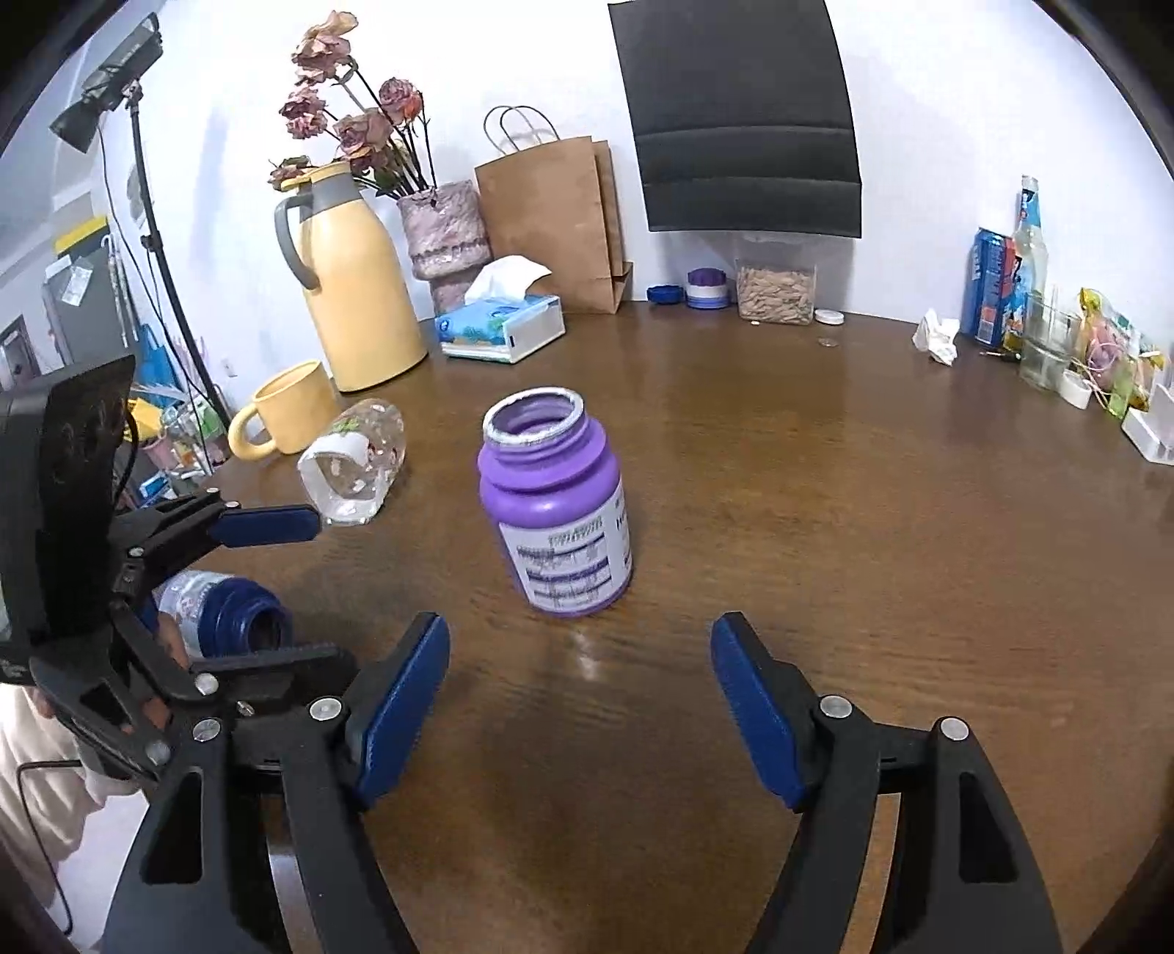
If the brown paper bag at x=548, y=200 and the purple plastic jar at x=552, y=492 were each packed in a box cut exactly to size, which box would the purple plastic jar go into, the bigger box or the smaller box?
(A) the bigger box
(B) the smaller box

B

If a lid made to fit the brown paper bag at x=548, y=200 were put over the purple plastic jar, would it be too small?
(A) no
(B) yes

A

